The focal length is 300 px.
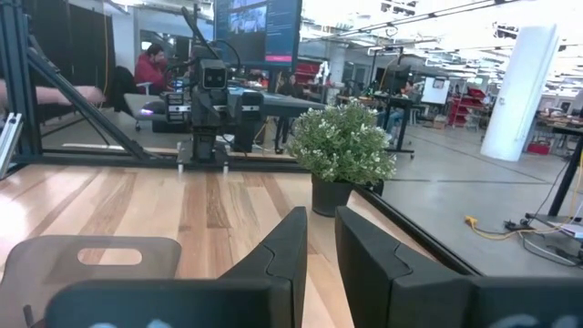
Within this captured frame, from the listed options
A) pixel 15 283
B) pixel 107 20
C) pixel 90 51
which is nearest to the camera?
pixel 15 283

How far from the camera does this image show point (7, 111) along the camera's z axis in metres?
0.595

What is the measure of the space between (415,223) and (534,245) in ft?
8.772

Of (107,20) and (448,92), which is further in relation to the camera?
(448,92)

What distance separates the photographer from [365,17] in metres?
5.200

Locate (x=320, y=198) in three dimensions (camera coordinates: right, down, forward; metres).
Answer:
(0.054, 0.065, 0.577)

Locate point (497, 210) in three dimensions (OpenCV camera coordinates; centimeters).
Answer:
(219.0, 48.2, 312.6)

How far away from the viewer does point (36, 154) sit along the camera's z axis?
63.6cm

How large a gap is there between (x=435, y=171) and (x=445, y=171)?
0.198 m

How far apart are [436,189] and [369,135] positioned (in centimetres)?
344.0

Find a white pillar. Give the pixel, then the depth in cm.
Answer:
[524, 91], 468.7 cm

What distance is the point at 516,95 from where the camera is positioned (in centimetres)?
476.8

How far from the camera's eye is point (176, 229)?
1.517 ft

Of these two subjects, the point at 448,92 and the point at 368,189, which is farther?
the point at 448,92

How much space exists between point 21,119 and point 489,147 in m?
6.024

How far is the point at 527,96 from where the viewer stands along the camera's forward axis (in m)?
4.666

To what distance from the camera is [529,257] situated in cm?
227.2

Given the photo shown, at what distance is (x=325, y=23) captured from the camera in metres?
5.149

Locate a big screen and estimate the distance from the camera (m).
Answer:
(258,27), 1.170 m
